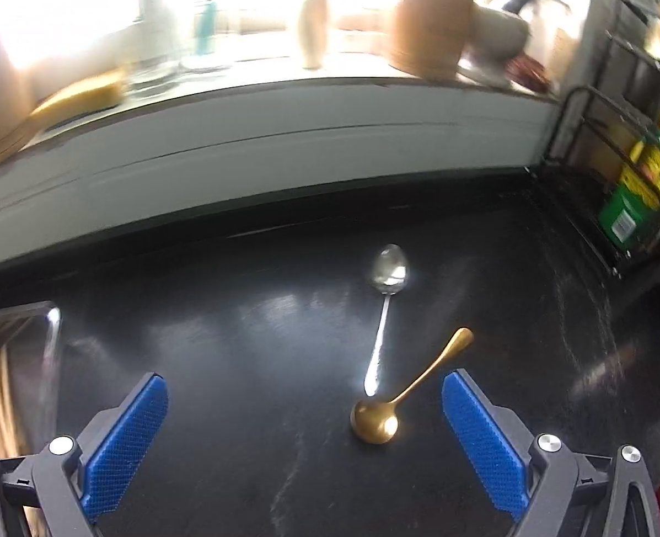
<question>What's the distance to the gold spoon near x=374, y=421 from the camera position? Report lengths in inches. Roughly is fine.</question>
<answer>Around 10 inches.</answer>
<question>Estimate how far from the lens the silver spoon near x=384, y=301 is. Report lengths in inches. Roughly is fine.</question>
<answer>It's roughly 14 inches from the lens.</answer>
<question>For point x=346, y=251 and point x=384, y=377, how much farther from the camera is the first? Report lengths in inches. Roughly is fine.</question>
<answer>Close to 4 inches.</answer>
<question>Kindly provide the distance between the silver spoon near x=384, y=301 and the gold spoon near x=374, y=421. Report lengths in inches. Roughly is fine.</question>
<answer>Somewhere around 5 inches.</answer>
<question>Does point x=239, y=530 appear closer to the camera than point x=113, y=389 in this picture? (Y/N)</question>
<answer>Y.</answer>
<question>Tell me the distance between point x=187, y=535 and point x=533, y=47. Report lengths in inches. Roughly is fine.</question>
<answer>roughly 27 inches</answer>
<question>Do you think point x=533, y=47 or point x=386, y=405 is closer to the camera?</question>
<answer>Point x=386, y=405 is in front.</answer>
